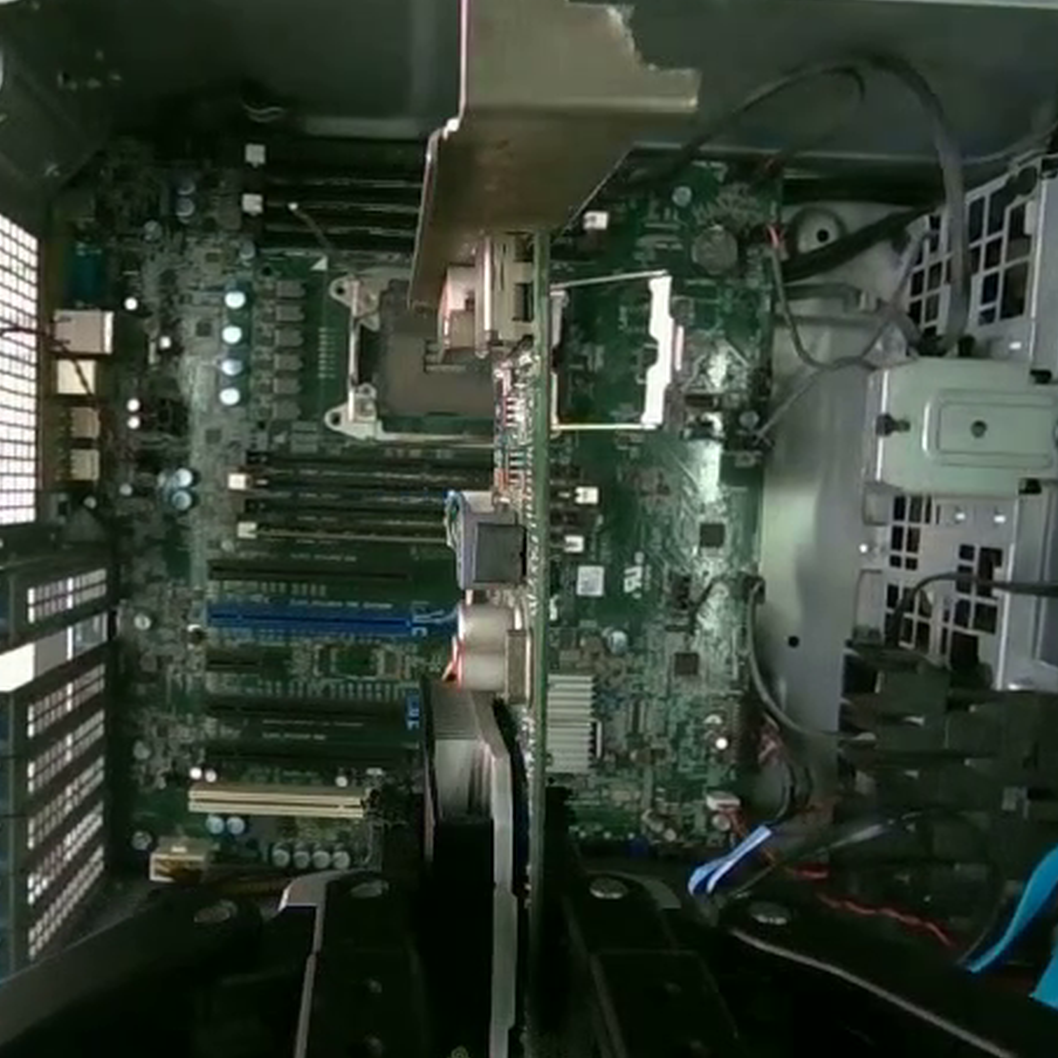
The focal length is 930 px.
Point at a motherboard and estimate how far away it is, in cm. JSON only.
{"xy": [291, 443], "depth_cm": 40.3}
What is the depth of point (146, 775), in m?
0.414
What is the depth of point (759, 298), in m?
0.401
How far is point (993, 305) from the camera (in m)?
0.348
